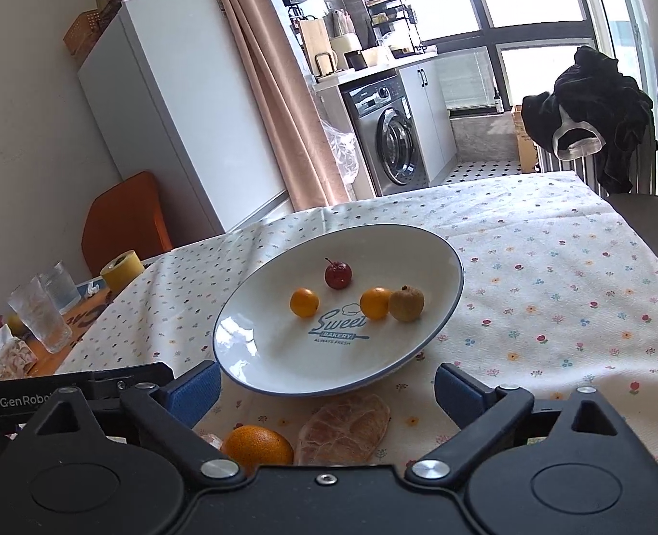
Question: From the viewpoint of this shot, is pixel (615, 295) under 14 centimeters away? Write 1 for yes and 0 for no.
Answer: 0

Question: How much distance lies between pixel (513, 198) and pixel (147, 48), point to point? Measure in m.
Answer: 1.019 meters

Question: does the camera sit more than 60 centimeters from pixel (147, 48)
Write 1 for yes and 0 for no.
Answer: 1

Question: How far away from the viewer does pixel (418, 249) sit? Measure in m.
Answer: 0.303 meters

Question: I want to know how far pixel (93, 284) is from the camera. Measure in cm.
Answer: 63.9 centimeters

